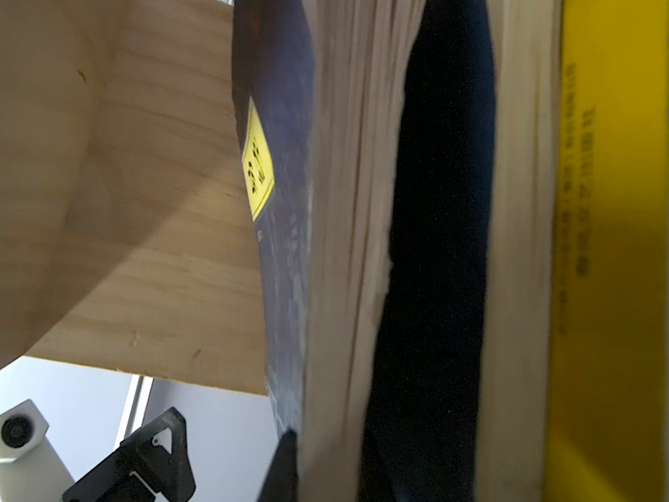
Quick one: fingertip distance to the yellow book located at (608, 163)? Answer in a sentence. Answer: The distance from the fingertips to the yellow book is 3.0 inches.
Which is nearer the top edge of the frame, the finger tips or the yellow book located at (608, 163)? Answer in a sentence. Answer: The yellow book located at (608, 163) is nearer the top of the frame than the finger tips.
